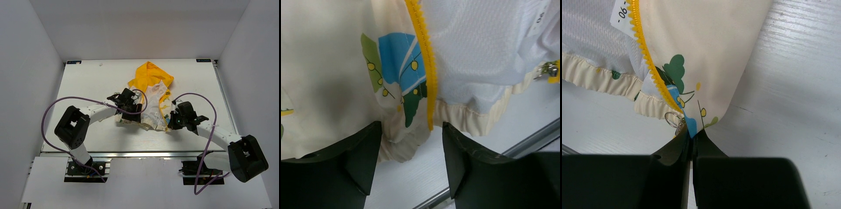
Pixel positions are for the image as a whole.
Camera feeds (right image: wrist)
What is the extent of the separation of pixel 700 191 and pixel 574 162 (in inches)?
0.98

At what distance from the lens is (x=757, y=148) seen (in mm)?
162

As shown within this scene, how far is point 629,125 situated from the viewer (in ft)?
0.67

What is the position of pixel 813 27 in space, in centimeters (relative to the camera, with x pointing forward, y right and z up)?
(12.4, 8.2, 5.8)

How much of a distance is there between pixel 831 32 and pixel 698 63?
0.10 meters

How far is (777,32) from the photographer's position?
0.434ft

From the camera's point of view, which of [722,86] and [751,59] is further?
[751,59]

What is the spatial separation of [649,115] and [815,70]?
15.1cm

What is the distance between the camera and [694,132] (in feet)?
0.35

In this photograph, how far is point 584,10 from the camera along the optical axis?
0.504ft

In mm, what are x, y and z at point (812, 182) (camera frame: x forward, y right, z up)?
(154, 101, -69)

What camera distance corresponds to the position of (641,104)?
0.17 metres

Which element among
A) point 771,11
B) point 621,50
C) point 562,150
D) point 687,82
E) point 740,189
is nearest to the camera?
point 740,189

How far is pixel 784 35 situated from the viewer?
0.13 m

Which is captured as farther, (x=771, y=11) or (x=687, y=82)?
(x=771, y=11)

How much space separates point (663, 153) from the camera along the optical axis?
81 mm

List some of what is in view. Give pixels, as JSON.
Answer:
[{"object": "zipper ring", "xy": [674, 119]}]

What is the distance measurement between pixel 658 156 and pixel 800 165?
0.14 m
